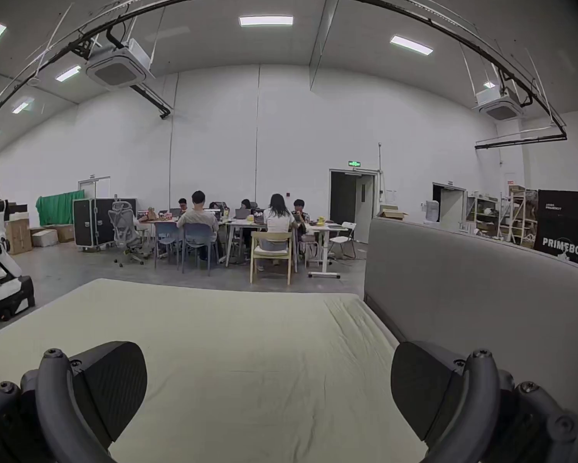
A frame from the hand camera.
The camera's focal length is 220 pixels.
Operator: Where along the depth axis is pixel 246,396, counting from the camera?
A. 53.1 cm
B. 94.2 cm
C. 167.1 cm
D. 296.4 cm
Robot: A
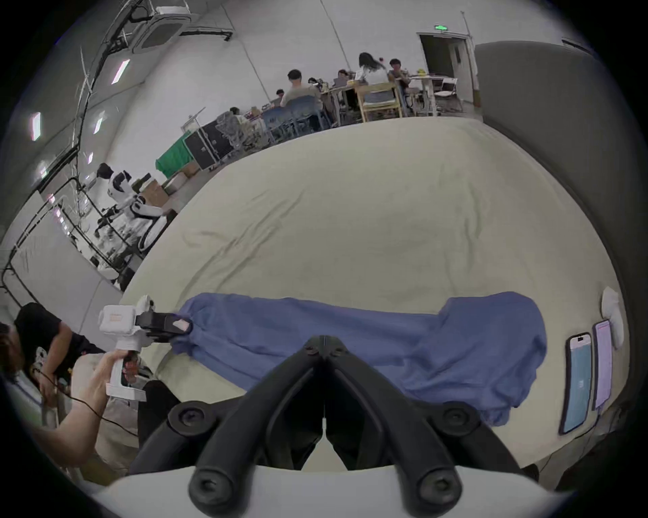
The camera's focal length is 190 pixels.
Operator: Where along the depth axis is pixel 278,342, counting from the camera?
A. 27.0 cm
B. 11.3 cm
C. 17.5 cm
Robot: A
